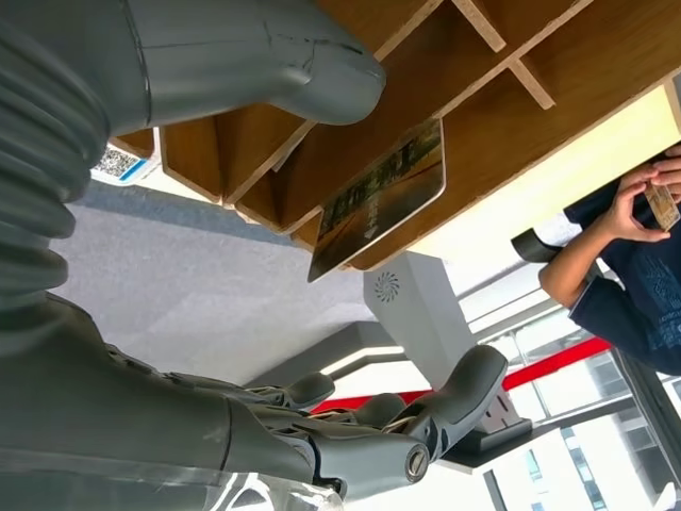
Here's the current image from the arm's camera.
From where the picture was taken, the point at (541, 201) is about 496 millimeters away.
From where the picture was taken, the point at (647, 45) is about 117 millimeters away.
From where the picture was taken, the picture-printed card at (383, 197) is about 132 millimeters away.
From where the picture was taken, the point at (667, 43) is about 114 millimeters away.
